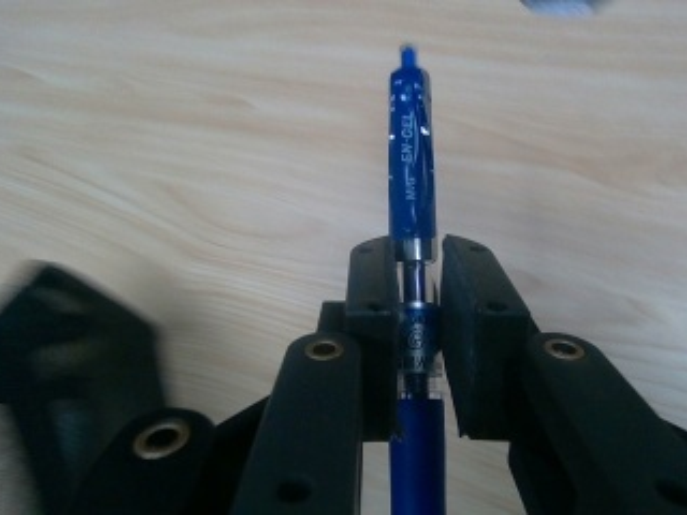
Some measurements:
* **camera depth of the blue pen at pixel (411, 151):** 111 mm
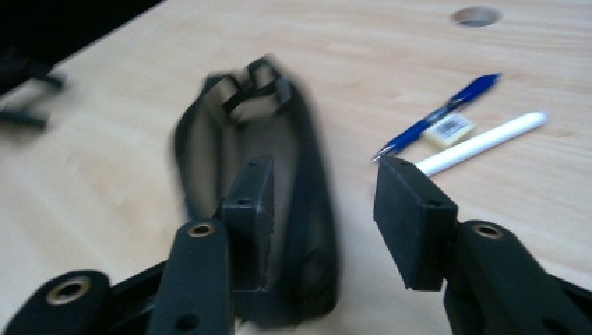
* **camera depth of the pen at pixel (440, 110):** 252 mm
